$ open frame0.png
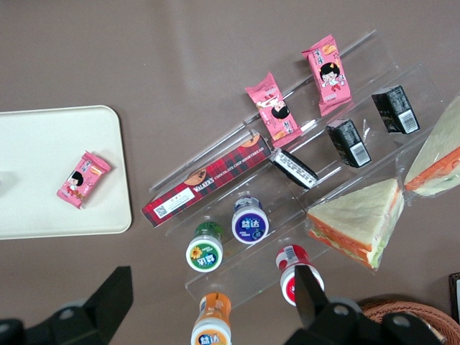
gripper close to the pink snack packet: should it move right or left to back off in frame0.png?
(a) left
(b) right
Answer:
(a)
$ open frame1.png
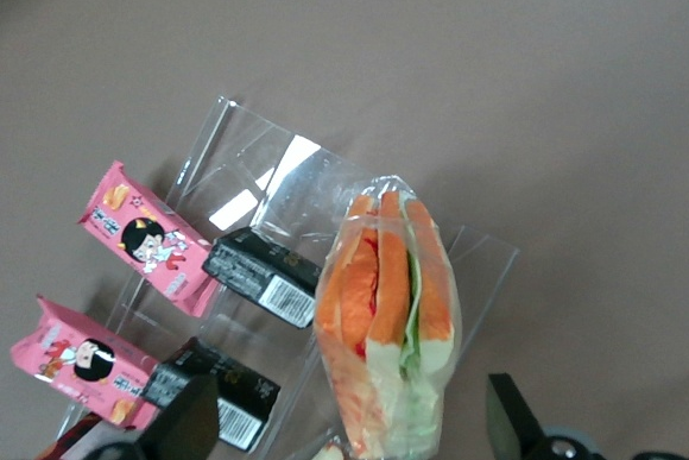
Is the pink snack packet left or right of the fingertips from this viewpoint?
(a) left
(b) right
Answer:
(a)
